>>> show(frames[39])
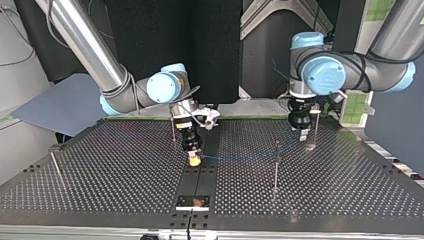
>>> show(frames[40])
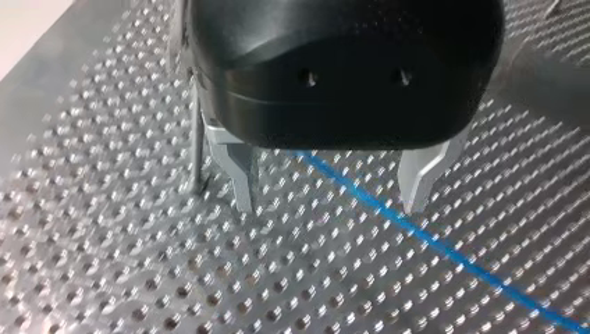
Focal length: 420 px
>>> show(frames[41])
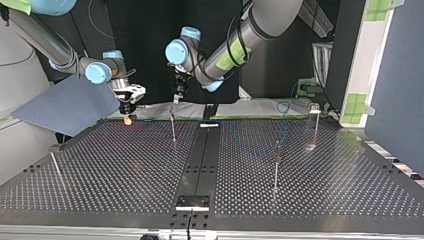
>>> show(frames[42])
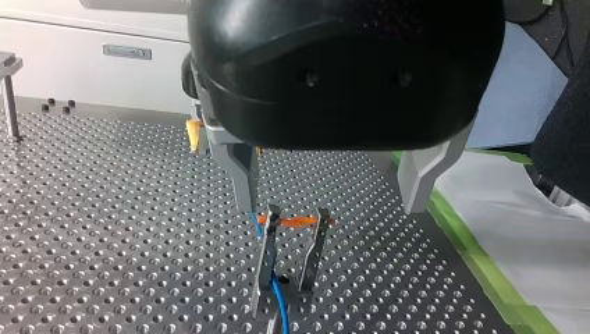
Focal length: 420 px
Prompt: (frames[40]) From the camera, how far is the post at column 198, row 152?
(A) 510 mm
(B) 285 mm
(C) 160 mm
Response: B

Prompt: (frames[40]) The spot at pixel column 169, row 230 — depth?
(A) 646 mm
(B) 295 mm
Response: B

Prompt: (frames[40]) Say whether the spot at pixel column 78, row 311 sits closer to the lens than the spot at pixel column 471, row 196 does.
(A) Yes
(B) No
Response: A

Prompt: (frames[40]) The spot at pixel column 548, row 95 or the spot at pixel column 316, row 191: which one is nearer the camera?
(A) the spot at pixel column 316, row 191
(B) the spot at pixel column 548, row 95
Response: A

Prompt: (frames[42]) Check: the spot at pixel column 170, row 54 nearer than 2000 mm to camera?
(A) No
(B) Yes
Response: B

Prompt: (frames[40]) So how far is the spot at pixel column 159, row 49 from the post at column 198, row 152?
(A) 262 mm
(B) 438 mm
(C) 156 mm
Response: C

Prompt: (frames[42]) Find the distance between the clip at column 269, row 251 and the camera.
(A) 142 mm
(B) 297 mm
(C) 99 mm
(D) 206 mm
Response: D

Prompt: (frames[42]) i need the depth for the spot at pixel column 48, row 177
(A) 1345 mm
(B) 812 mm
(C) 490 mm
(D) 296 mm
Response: C

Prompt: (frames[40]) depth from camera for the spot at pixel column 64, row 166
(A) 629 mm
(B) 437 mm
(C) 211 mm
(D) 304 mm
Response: D

